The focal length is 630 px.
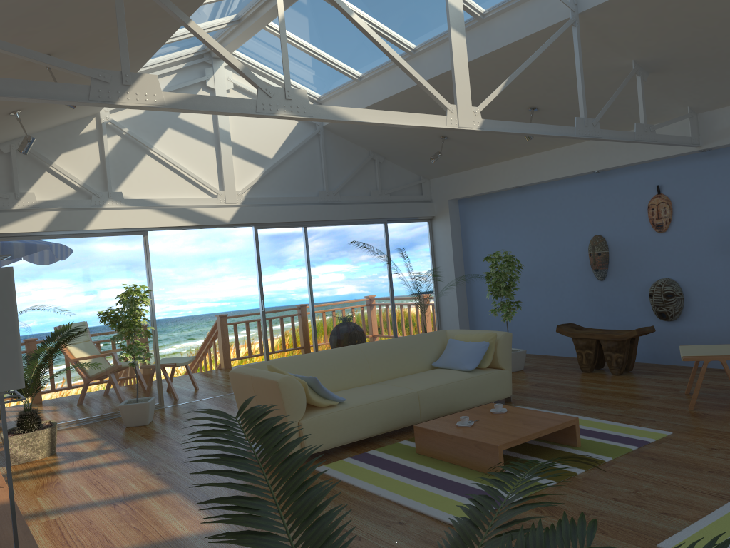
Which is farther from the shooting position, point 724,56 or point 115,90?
point 724,56

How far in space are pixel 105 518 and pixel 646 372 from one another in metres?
5.29

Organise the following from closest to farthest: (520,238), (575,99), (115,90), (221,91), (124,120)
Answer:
(115,90) → (575,99) → (124,120) → (221,91) → (520,238)

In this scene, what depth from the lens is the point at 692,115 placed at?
6120 mm

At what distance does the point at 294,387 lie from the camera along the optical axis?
446 cm

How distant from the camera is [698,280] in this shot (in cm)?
651

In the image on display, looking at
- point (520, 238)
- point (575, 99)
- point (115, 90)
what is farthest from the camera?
point (520, 238)

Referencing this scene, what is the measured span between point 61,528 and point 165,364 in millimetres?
3805

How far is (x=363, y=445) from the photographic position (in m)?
4.84

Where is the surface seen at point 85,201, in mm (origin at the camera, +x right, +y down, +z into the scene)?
(-2925, -756, 6608)

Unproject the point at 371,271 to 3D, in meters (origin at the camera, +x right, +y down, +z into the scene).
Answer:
(0.08, -0.03, 8.74)

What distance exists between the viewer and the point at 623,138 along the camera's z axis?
544 centimetres

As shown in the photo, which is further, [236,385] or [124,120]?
[124,120]

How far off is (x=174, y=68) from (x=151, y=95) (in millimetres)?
4516

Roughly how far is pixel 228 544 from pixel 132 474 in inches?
66.4

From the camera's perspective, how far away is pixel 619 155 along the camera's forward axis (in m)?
6.90

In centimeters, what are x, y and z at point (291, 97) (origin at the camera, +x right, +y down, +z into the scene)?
(-41, -99, 354)

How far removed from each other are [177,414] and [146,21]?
157 inches

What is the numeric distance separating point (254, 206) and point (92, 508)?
4449 millimetres

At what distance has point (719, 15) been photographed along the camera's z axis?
4.82m

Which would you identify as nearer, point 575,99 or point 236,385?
point 236,385

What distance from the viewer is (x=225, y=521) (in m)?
1.24

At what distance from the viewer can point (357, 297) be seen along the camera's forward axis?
859 cm
